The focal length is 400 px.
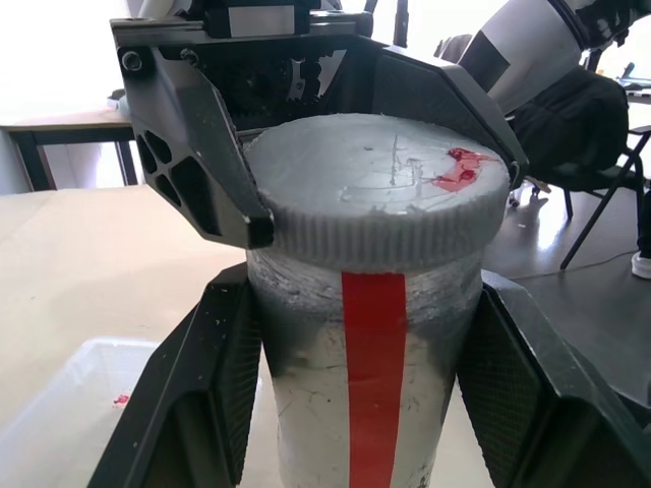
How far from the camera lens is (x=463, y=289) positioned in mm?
68

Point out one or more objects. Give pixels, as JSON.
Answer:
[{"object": "box", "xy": [71, 406]}]

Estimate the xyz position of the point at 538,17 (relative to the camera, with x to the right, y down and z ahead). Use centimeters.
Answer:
(13.8, -14.9, 25.9)

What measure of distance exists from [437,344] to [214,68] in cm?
9.0

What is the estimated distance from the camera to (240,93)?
0.116m

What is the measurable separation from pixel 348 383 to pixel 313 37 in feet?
0.313

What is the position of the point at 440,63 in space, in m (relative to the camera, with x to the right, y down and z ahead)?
(0.026, -0.042, 0.093)

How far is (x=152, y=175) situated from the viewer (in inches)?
3.39

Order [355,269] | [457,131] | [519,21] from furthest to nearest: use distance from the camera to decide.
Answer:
1. [519,21]
2. [457,131]
3. [355,269]

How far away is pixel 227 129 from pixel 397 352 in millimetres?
48

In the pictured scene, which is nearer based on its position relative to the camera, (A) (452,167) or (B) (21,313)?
(A) (452,167)

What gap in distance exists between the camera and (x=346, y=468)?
8.2 centimetres

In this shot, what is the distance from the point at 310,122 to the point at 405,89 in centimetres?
3.1

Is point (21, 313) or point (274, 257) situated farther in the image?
point (21, 313)

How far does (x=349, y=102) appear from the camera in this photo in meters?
0.126

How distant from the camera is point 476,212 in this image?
0.060m

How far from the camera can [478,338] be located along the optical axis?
2.99 inches

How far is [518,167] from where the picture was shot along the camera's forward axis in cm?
7.8
